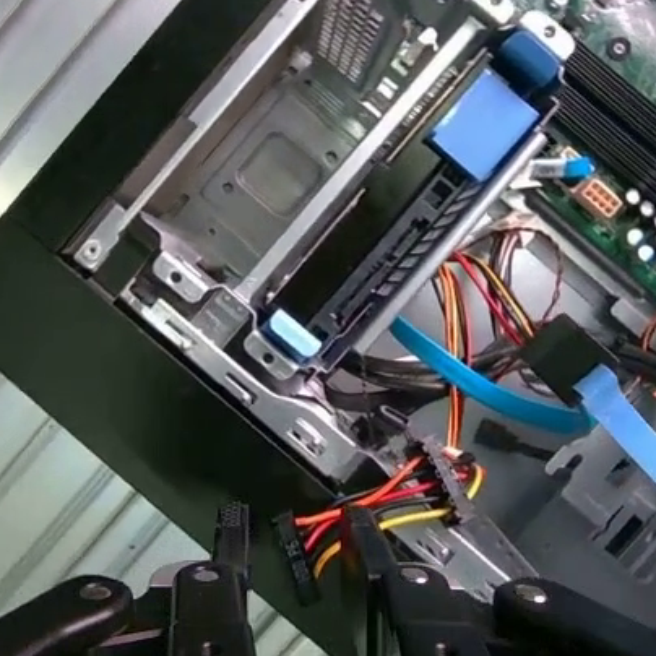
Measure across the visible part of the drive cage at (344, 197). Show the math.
Physical size ≈ 13.8 cm
Opposite edges: (199, 370), (511, 1)
Size in pixels = sqrt((511 - 199)^2 + (370 - 1)^2) = 483 px
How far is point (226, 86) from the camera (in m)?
0.178
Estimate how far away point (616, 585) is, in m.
0.254
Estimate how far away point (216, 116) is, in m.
0.179
